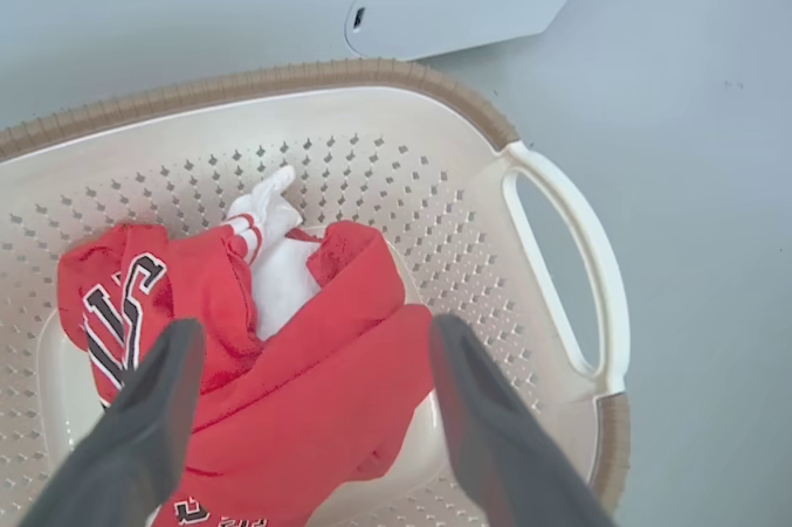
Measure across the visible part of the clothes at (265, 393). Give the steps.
Real span ~ 16.0 cm
Opposite edges: (209, 229), (309, 519)
Span in the image = sqrt((309 - 209)**2 + (519 - 229)**2) = 307 px
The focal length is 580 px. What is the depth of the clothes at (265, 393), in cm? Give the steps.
Depth = focal length * real span / span in the image = 580 * 16.0 / 307 = 30.2 cm
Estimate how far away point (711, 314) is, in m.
0.42
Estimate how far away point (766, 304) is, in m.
0.42
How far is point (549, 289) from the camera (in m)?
0.27
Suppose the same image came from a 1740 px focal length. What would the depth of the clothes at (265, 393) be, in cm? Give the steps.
Depth = focal length * real span / span in the image = 1740 * 16.0 / 307 = 90.7 cm
